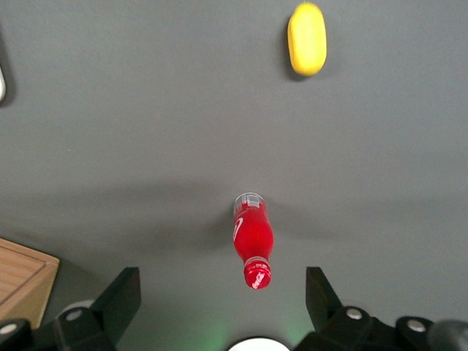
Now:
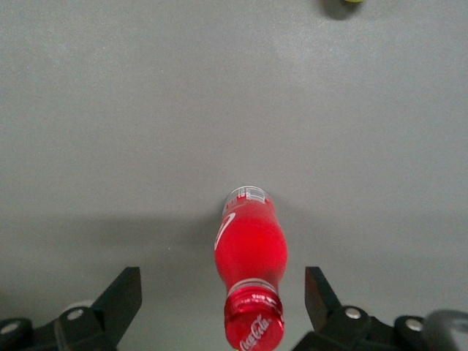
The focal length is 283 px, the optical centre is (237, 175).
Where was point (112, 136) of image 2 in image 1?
[153, 169]
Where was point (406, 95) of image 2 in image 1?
[347, 124]
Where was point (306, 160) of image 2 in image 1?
[283, 172]
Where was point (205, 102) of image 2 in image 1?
[212, 141]
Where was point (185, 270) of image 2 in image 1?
[209, 249]
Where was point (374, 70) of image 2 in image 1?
[324, 110]
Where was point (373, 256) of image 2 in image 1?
[332, 229]
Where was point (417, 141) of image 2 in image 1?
[356, 153]
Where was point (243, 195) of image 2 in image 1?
[246, 202]
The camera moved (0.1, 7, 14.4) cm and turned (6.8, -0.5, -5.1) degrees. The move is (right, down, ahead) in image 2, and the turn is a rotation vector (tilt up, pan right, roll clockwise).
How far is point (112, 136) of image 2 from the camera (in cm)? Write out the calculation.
Match in image 1: (153, 169)
Lens distortion: small
Without the rotation = (153, 169) rotated by (-6.8, 0.5, 5.1) degrees = (155, 195)
Parallax in y = 195 − 136 = 59 px
Pixels from centre = 195 − 175 = 20 px
Depth = (focal length × move down − pixels from centre × move ahead) ÷ parallax = (283 × 7 − 20 × 14.4) ÷ 59 = (1981 − 288) ÷ 59 = 1693 ÷ 59 = 28.7 cm
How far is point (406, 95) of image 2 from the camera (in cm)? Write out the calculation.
Match in image 1: (347, 124)
Lens distortion: small
Without the rotation = (347, 124) rotated by (-6.8, 0.5, 5.1) degrees = (351, 168)
Parallax in y = 168 − 95 = 73 px
Pixels from centre = 168 − 175 = -7 px
Depth = (focal length × move down − pixels from centre × move ahead) ÷ parallax = (283 × 7 − (-7) × 14.4) ÷ 73 = (1981 − (-100.8)) ÷ 73 = 2081.8 ÷ 73 = 28.5 cm
